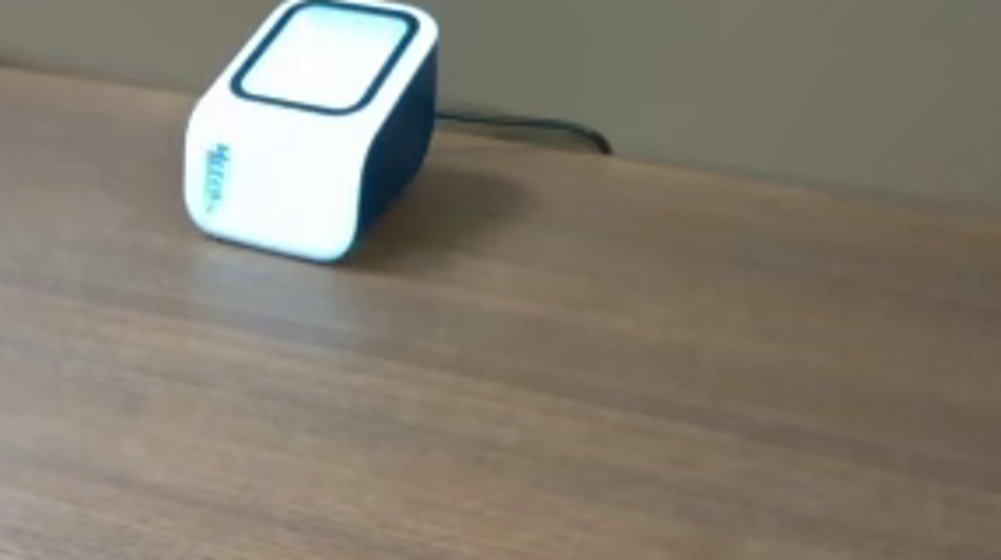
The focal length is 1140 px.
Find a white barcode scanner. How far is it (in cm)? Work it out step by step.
Pixel: (313, 117)
Edge pixels: (200, 100), (427, 145)
Apparent size = √((427 - 200)² + (145 - 100)²) = 231 px
True size ≈ 10.8 cm
Depth = focal length · true size / apparent size = 1140 · 10.8 / 231 = 53.3 cm
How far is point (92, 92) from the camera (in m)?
0.686
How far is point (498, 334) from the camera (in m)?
0.466
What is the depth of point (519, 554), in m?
0.355
